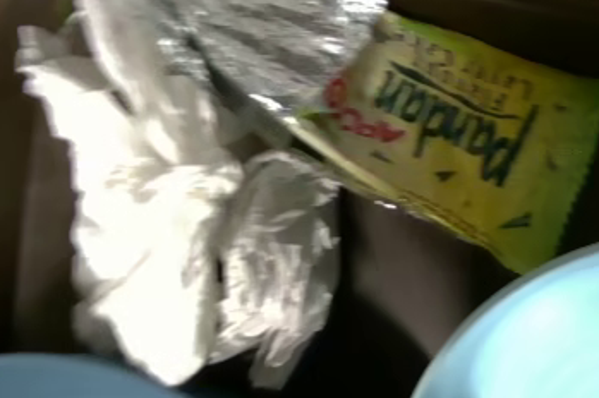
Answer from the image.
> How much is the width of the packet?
6.8 cm
